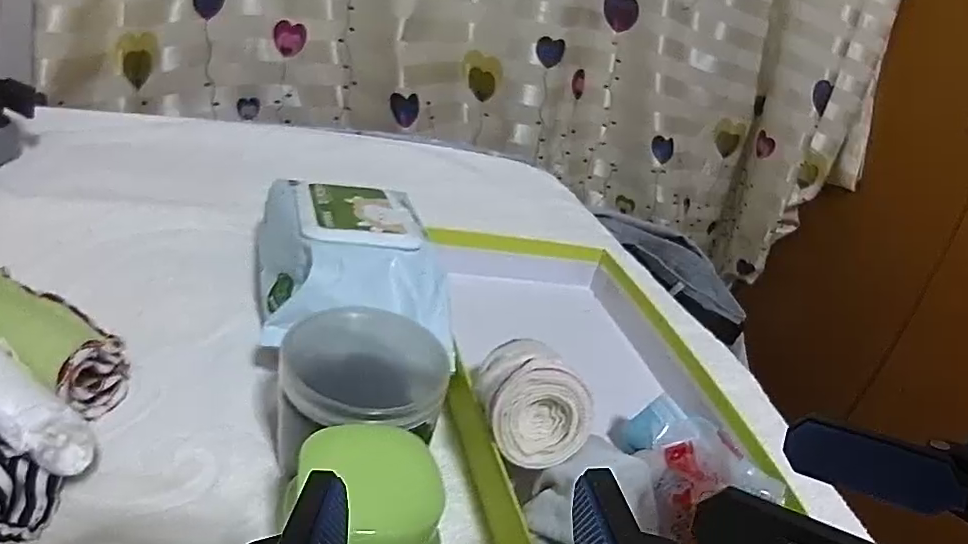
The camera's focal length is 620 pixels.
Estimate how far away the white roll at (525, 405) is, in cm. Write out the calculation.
Actual span ≈ 4.3 cm
Opposite edges: (489, 420), (584, 383)
Span in pixels = sqrt((584 - 489)^2 + (420 - 383)^2) = 102 px
Distance from the camera = focal length * actual span / span in pixels = 620 * 4.3 / 102 = 26.1 cm
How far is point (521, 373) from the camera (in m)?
0.26
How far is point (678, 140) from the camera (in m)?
0.97
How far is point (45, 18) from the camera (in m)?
0.52
